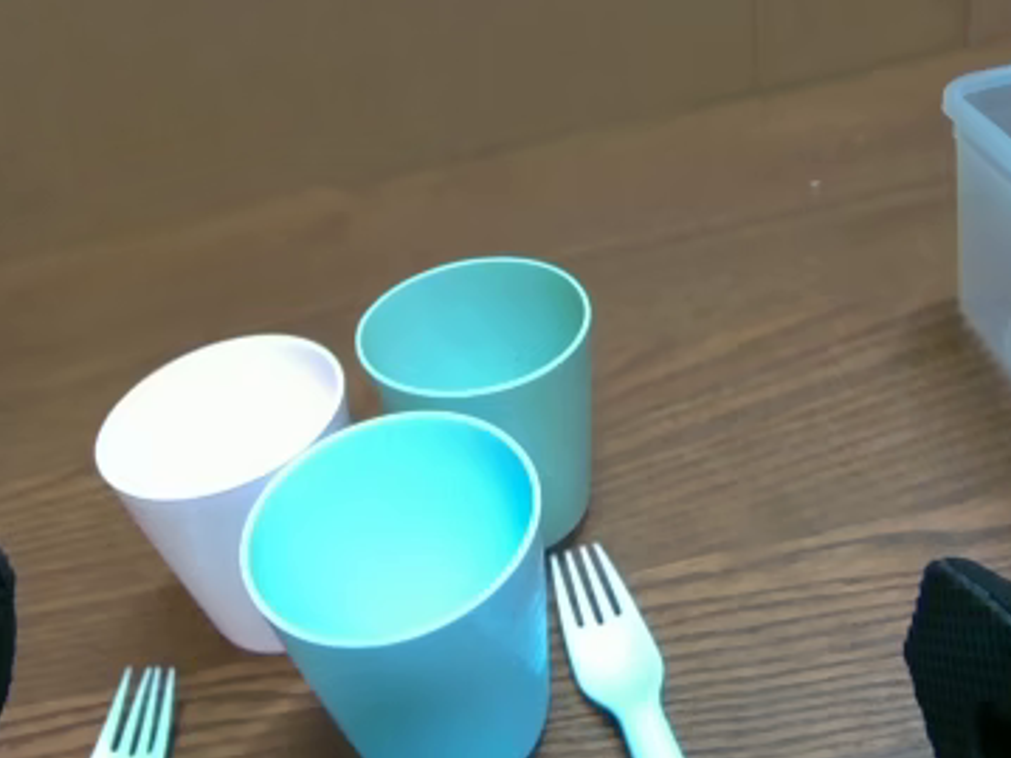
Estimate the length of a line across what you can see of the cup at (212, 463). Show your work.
Physical size: about 7.8 cm
Edges: (178, 579), (250, 336)
Size in pixels = sqrt((250 - 178)^2 + (579 - 336)^2) = 253 px
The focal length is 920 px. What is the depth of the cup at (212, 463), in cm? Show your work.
Distance from the camera = focal length * physical size / size in pixels = 920 * 7.8 / 253 = 28.4 cm
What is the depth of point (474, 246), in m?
0.507
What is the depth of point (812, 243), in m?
0.446
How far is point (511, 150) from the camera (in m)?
0.614
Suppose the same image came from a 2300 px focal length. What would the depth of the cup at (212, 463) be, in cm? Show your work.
Distance from the camera = focal length * physical size / size in pixels = 2300 * 7.8 / 253 = 70.9 cm
